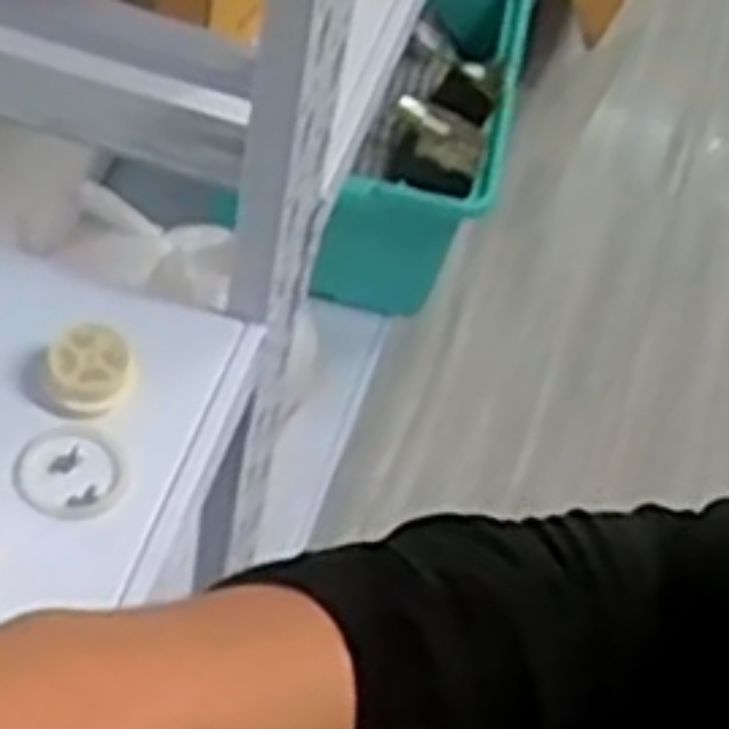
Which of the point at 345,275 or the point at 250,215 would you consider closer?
the point at 250,215

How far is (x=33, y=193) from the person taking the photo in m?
1.664

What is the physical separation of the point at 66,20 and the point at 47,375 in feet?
0.648

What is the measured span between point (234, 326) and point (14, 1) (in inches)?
8.39

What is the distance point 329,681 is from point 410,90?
1.709m

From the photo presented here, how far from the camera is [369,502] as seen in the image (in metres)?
1.806

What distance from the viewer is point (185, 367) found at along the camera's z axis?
837 mm

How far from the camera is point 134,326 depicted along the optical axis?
0.825 metres

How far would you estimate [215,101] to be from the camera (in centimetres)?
80.1

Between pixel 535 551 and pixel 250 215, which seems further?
pixel 250 215

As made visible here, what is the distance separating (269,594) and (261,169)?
0.430 meters

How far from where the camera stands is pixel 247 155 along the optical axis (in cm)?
76.8

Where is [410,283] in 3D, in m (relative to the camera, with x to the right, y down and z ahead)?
(0.056, -0.101, 1.938)

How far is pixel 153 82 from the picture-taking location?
2.648 ft

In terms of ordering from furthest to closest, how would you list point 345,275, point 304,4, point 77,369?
1. point 345,275
2. point 77,369
3. point 304,4

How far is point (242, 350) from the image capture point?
844mm

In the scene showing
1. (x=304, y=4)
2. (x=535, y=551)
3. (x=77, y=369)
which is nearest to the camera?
(x=535, y=551)

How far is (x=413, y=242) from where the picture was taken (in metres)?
1.858

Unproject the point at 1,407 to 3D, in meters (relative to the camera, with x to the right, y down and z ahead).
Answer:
(-0.204, 0.024, 0.851)

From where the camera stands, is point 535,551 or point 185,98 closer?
point 535,551

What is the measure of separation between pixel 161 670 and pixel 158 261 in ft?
4.591

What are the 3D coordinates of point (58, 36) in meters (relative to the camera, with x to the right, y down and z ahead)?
(-0.164, -0.176, 0.821)

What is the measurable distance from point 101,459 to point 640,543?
39.5 cm
